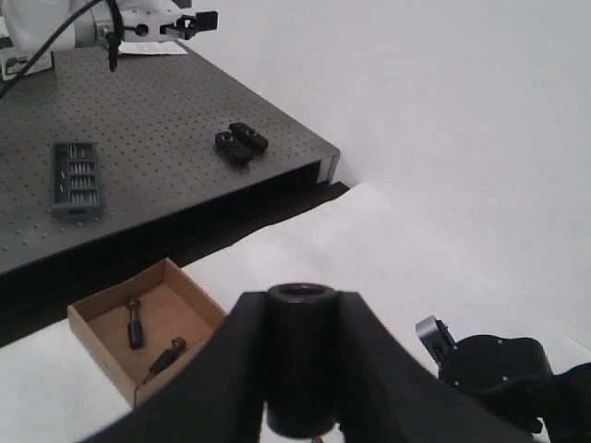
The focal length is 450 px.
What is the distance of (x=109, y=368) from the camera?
0.543m

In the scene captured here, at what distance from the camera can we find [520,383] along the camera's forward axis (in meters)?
0.357

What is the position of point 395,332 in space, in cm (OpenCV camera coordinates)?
(15.6, 20.6, 71.9)

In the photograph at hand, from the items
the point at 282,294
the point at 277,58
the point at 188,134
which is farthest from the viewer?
the point at 277,58

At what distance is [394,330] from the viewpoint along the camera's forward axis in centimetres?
72.0

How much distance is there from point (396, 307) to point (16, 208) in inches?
23.78

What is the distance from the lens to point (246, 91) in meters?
1.156

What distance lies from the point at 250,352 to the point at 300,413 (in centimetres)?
3.0

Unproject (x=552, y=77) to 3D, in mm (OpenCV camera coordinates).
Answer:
(380, -185, 682)

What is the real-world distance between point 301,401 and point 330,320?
2.0cm

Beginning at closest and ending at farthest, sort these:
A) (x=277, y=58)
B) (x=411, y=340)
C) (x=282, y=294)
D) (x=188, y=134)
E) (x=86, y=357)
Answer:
(x=282, y=294) → (x=86, y=357) → (x=411, y=340) → (x=188, y=134) → (x=277, y=58)

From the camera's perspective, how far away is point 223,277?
72.7cm

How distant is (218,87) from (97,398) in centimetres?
79.0

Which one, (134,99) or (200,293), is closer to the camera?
(200,293)

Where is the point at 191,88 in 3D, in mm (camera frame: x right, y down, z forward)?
(-251, -274, 1099)

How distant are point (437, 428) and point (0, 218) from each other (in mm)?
729

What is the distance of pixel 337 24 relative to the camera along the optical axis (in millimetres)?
916

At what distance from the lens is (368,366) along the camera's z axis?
3.18 inches

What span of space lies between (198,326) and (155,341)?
0.060m

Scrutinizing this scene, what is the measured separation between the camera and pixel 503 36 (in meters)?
0.710

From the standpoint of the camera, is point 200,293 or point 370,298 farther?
point 370,298

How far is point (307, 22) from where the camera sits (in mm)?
968
